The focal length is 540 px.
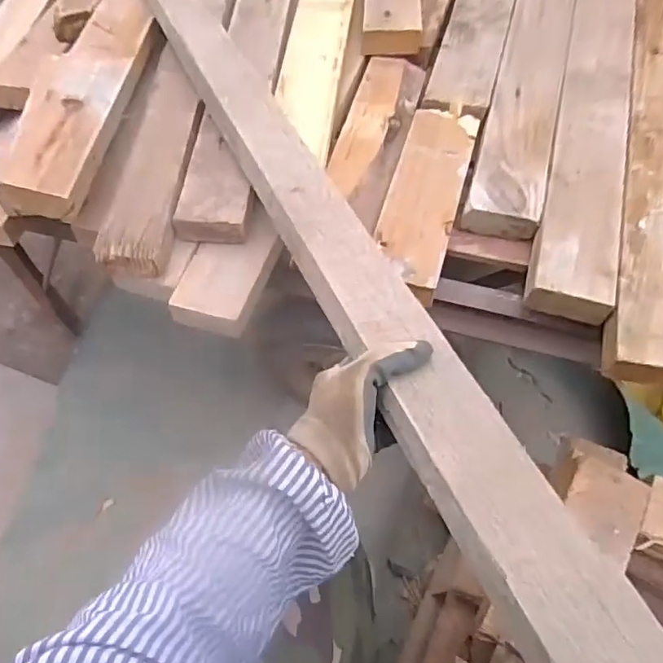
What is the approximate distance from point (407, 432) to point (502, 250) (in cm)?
37.0

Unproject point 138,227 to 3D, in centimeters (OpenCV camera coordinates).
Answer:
(-22.7, -11.7, 62.1)

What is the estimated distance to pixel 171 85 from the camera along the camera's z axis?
76.9cm

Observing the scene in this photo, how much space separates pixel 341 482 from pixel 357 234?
267mm

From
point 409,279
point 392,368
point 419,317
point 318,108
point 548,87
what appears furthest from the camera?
point 548,87

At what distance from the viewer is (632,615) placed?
384 millimetres

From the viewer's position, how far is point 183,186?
686 millimetres

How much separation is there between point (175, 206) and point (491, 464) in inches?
18.32

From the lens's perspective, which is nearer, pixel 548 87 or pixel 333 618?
pixel 333 618

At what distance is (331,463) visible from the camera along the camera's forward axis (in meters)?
0.427

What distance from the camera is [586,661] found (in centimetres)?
36.1

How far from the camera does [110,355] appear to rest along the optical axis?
100.9 centimetres

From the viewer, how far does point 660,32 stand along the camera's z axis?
924mm

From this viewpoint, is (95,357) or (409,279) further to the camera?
(95,357)

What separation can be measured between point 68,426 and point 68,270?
434 millimetres

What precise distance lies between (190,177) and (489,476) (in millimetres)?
503

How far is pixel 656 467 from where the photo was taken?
108.2 centimetres

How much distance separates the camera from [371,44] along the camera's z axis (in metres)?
0.885

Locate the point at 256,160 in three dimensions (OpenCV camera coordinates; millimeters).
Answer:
(-86, -181, 614)

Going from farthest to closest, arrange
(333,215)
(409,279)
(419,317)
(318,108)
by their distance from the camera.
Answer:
(318,108)
(409,279)
(333,215)
(419,317)

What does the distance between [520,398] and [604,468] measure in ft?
1.873

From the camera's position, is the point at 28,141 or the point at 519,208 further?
the point at 519,208

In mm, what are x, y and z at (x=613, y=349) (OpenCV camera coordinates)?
(289, 25, 620)
